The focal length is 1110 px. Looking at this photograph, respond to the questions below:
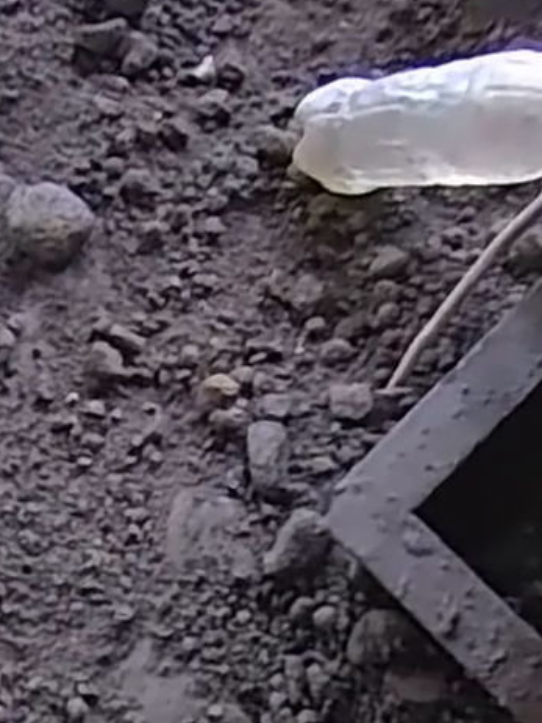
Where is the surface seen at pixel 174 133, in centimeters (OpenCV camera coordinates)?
(-7.6, -17.8, 87.0)

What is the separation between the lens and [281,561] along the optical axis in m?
0.71

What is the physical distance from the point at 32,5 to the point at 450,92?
0.38 meters

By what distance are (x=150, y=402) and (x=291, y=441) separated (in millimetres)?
104

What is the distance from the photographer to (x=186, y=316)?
0.81 m

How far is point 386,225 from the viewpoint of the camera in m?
0.85

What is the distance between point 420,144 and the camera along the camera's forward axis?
758 millimetres

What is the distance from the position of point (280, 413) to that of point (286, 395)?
16 mm

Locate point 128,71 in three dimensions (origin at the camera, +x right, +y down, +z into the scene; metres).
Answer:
(-0.116, -0.235, 0.897)

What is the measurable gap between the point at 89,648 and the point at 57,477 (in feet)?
0.41

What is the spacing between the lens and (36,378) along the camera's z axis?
0.79 metres

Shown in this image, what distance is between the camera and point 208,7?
0.94 meters

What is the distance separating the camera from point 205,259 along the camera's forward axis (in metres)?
0.83

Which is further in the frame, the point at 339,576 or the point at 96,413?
the point at 96,413

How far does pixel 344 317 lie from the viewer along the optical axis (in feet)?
2.65

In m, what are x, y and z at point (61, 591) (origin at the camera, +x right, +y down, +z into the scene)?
(-0.140, 0.154, 0.727)

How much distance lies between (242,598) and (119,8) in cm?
49.2

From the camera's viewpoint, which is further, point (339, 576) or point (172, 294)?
point (172, 294)

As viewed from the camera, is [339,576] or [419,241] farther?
[419,241]

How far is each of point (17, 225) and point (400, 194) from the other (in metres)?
0.29

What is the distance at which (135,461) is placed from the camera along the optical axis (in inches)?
29.97
